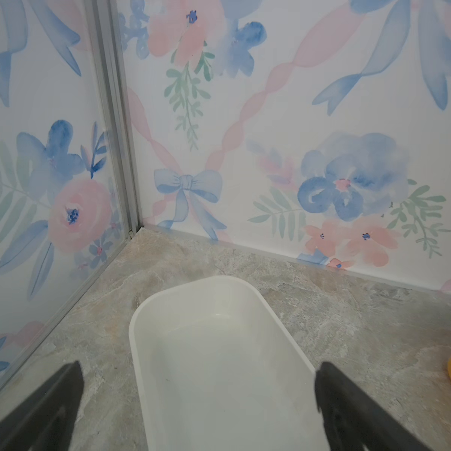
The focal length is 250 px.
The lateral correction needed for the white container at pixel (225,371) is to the right.
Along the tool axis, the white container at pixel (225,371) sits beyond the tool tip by 143 mm.
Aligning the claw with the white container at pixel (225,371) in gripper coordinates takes 36 mm to the right and 195 mm down.
